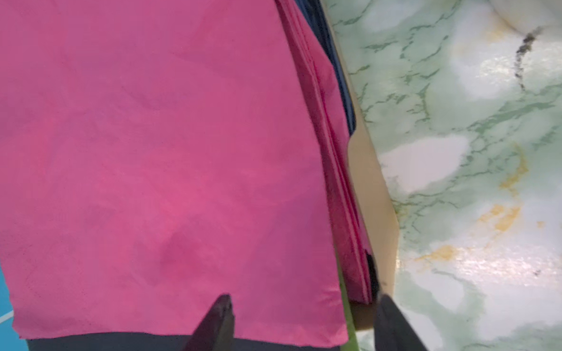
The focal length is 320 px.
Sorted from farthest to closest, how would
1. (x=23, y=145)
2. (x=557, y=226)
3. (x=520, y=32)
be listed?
(x=23, y=145)
(x=557, y=226)
(x=520, y=32)

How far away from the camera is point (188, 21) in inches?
4.38

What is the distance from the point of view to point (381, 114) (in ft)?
0.486

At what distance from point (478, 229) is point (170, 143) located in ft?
0.475

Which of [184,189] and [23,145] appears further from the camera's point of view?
[23,145]

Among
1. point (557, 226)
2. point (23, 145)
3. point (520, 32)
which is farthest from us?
point (23, 145)

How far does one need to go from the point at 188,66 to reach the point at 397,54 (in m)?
0.090

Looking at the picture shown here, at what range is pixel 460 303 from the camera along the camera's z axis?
0.168m

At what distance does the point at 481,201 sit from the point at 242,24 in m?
0.128

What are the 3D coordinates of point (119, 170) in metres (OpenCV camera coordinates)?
(-0.073, -0.004, 0.152)

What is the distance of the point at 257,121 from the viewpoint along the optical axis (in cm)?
11.8

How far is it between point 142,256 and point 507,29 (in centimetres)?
18.5

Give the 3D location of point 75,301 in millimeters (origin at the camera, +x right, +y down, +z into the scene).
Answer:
(-108, 60, 188)

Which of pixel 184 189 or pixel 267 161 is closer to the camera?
pixel 267 161

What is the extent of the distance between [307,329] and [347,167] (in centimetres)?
5.9

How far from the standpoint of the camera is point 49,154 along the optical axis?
0.536 ft

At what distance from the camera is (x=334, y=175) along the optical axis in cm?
11.9

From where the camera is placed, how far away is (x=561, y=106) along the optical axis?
0.391 ft

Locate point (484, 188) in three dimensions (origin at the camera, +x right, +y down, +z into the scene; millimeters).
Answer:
(94, 5, 143)

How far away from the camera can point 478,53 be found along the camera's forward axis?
123mm

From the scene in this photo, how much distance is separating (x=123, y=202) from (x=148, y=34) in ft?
0.247

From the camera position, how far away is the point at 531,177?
0.438 feet
